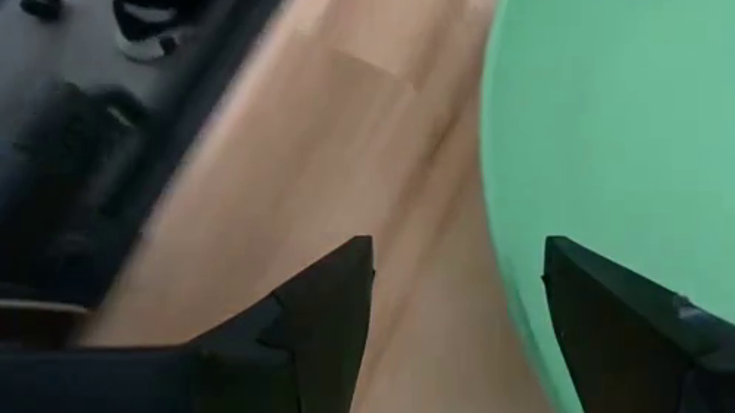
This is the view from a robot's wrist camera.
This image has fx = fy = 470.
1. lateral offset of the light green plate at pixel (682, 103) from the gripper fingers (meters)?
Measured sideways from the fingers, the position of the light green plate at pixel (682, 103) is 0.086 meters to the right.
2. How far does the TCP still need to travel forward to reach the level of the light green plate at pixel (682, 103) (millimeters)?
The forward offset of the light green plate at pixel (682, 103) from the gripper's fingertips along the gripper's axis is 72 millimeters.
